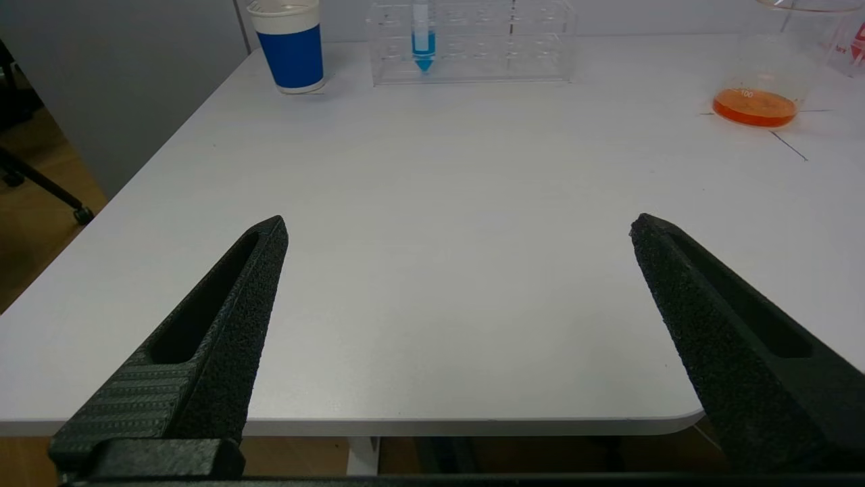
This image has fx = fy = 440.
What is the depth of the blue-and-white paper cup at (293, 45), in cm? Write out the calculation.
True size ≈ 6.8 cm
Opposite edges: (261, 47), (321, 44)
Size in pixels = √((321 − 261)² + (47 − 44)²) = 60 px
Distance = focal length × true size ÷ size in pixels = 440 × 6.8 ÷ 60 = 49.9 cm
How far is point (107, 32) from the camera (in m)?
0.724
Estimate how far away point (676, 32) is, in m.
0.665
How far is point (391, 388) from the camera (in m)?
0.235
